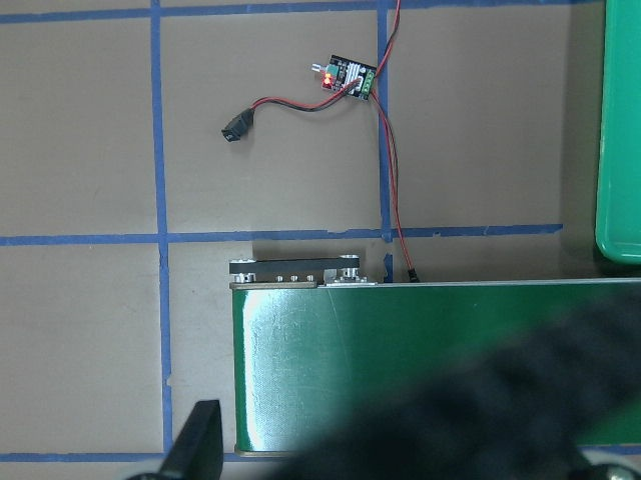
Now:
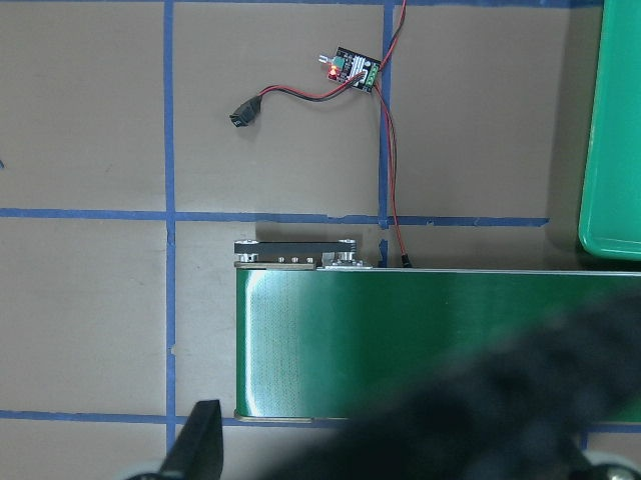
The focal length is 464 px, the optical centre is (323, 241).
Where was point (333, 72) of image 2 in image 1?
[327, 81]
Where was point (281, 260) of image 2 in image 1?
[280, 279]
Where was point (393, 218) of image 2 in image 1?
[397, 231]
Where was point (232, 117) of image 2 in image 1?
[224, 131]
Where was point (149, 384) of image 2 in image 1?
[144, 419]
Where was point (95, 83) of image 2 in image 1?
[81, 103]
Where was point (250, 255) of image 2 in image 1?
[247, 275]
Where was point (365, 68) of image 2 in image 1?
[360, 75]
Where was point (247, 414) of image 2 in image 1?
[249, 449]
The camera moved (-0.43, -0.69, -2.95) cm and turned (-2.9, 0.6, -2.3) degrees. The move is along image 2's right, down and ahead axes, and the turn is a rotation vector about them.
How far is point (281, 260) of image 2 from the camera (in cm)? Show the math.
In image 1: (280, 279)
Lens distortion: small
Corrected for the turn = (280, 279) rotated by (2.9, -0.6, 2.3) degrees = (274, 254)
Shift in x = 274 - 281 = -7 px, too small to triangulate
Depth by eye ≈ 46.0 cm
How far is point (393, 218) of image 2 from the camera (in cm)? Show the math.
In image 1: (397, 231)
Lens distortion: small
Corrected for the turn = (397, 231) rotated by (2.9, -0.6, 2.3) degrees = (393, 210)
Shift in y = 210 - 218 = -8 px, too small to triangulate
Depth by eye ≈ 52.0 cm
